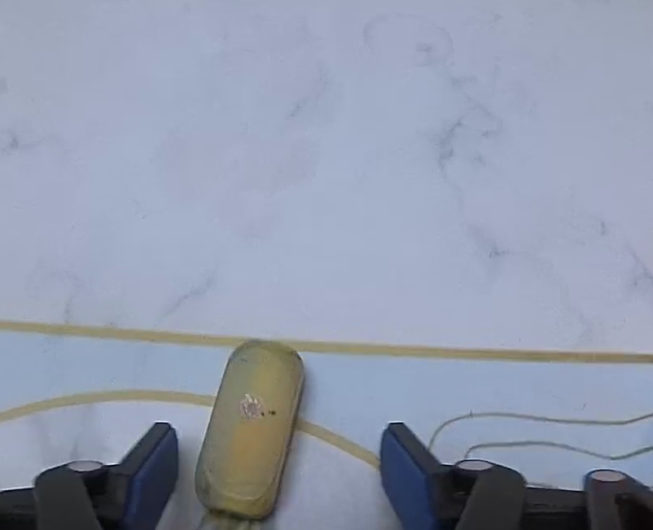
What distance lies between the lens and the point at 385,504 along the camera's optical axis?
16.3 cm

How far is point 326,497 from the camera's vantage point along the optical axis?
16.4 centimetres

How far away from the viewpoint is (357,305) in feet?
0.66

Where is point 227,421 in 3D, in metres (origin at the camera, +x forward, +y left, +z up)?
(0.159, 0.026, -0.042)

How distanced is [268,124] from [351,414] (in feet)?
0.42

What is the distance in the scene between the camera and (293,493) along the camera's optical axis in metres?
0.16

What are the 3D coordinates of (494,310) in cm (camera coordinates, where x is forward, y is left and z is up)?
(20.1, -5.7, -1.5)

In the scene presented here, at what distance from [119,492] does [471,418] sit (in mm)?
117

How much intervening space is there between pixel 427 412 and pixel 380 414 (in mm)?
15

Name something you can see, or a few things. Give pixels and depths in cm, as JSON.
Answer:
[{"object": "yellow capsule", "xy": [251, 431], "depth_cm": 15.8}, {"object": "counter", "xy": [203, 115], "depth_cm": 25.0}]

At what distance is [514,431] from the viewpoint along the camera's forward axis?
0.579ft

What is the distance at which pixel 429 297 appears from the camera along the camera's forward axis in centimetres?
20.3

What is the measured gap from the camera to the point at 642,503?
0.08m

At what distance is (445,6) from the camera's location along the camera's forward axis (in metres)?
0.31

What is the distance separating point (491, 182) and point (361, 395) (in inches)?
4.08

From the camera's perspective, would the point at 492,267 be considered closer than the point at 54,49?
Yes

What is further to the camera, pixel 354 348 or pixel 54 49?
pixel 54 49
